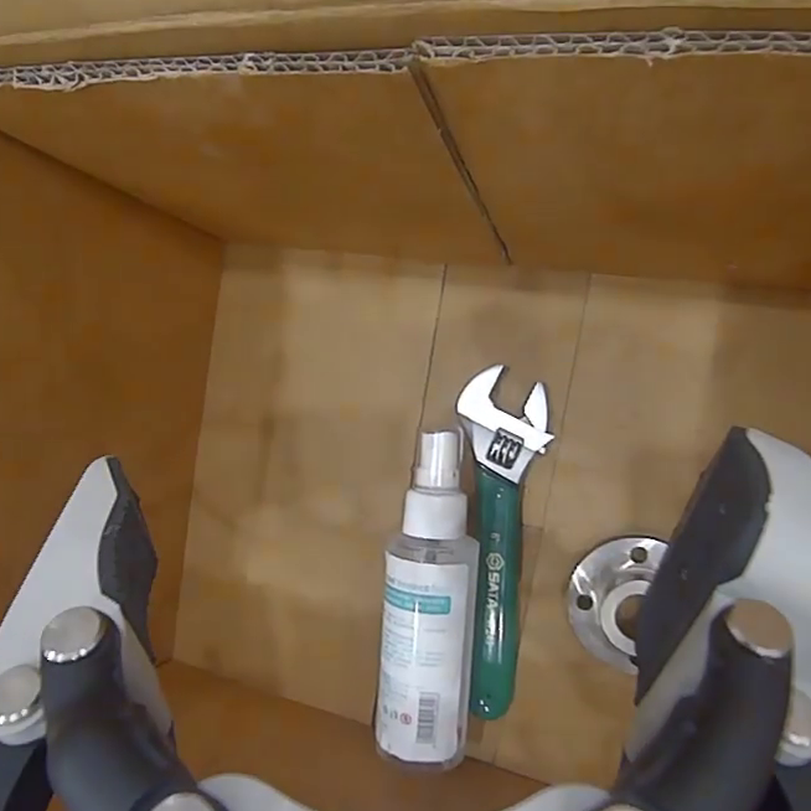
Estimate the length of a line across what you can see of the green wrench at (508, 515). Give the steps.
Actual size ~ 13.7 cm
Opposite edges: (501, 364), (516, 679)
Apparent size = sqrt((516 - 501)**2 + (679 - 364)**2) = 315 px
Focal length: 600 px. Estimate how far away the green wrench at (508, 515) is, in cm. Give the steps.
Depth = focal length * actual size / apparent size = 600 * 13.7 / 315 = 26.1 cm
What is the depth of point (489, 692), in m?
0.25
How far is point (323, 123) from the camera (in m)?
0.15
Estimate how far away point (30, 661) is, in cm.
8.3
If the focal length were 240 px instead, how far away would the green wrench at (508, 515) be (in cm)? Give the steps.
Depth = focal length * actual size / apparent size = 240 * 13.7 / 315 = 10.4 cm
